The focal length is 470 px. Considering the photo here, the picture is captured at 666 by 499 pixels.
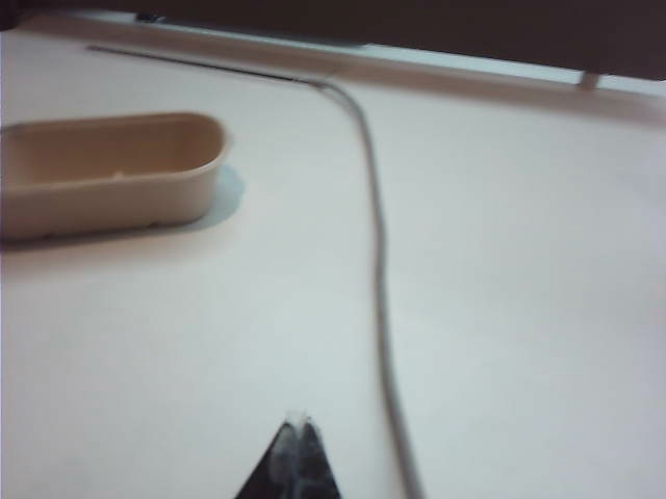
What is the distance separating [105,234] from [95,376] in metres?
0.13

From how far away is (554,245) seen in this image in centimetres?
34.5

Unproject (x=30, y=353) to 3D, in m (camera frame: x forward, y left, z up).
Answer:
(0.256, 0.166, -0.057)

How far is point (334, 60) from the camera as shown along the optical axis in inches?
26.70

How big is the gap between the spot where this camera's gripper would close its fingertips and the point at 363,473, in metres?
0.13

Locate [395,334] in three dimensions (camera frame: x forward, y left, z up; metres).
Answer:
(0.274, -0.033, -0.050)

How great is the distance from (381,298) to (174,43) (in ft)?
2.01

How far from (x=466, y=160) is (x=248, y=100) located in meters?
0.26

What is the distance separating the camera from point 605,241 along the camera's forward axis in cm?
35.1

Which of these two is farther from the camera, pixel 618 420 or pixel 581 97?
pixel 581 97

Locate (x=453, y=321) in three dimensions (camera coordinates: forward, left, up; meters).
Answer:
(0.282, -0.068, -0.044)

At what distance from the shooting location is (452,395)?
0.24 meters

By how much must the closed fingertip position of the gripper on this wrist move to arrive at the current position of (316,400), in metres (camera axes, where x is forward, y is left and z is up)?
(0.142, 0.002, -0.039)

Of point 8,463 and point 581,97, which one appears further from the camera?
point 581,97

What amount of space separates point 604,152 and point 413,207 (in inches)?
8.99

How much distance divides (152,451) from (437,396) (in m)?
0.14

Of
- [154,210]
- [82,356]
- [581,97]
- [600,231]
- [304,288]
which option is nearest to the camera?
[82,356]

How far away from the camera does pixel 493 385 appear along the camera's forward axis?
24.8 cm

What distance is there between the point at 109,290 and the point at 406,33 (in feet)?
1.71

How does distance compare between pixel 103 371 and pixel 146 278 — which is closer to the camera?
pixel 103 371

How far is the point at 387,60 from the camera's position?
68.1cm

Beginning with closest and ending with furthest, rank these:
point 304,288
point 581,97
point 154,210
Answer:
1. point 304,288
2. point 154,210
3. point 581,97

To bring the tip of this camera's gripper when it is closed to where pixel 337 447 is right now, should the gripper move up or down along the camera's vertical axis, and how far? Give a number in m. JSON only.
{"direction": "down", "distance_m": 0.055}

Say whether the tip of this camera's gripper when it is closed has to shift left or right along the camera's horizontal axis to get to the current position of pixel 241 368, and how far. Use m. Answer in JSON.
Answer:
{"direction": "left", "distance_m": 0.043}

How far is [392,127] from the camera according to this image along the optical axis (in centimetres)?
50.3

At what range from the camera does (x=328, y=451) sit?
217 millimetres

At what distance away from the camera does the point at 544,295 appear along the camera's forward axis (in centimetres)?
30.3
